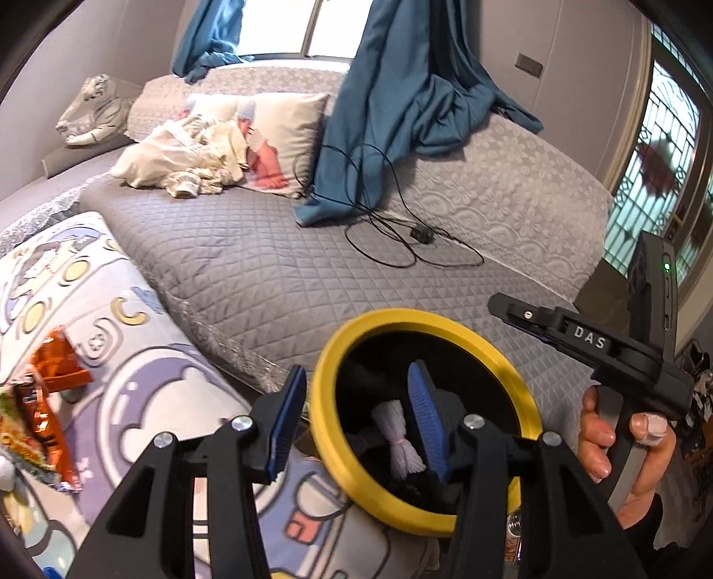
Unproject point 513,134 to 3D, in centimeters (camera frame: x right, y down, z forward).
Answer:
(52.1, -55.9, 67.2)

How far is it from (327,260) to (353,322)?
295mm

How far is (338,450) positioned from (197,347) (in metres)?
0.532

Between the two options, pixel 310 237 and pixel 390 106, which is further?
pixel 390 106

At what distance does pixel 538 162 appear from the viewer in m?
0.665

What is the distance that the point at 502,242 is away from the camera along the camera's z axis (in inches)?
30.92

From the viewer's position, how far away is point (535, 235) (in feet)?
2.397

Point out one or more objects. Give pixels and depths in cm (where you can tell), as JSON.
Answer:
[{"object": "cartoon-printed cushion", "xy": [133, 348], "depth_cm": 18.3}, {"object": "teal curtain", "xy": [401, 112], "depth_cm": 69.1}, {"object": "charger", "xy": [423, 234], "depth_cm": 76.5}, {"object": "pillow", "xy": [285, 134], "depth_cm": 73.3}, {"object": "toy tiger", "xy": [93, 112]}, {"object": "grey quilted bed", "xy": [267, 267], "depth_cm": 49.5}]

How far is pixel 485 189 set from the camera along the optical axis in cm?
74.0

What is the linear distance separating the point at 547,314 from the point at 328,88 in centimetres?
106.4

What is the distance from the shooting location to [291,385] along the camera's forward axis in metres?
0.102

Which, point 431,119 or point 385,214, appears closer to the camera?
point 431,119

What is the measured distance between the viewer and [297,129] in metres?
0.730

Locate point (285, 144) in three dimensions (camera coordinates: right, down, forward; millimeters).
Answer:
(-226, -503, 745)

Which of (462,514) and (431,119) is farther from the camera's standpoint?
(431,119)

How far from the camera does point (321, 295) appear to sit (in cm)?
47.4

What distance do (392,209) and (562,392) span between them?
28.72 inches

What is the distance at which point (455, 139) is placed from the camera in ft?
2.238
